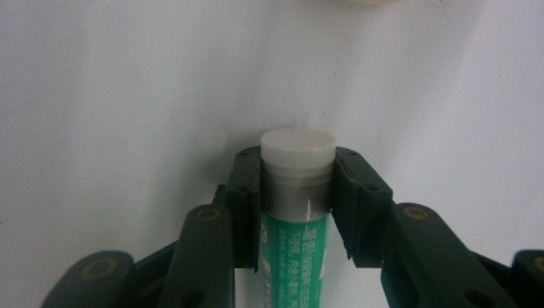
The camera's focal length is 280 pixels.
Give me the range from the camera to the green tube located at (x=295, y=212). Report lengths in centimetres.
approximately 7.7 centimetres
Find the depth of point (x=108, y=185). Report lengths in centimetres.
approximately 9.1 centimetres
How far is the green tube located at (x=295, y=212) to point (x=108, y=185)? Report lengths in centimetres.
approximately 6.2 centimetres
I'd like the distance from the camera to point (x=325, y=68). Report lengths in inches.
approximately 4.3 inches
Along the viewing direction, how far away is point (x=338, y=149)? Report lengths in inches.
approximately 3.6 inches
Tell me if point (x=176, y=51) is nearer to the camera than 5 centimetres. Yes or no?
no
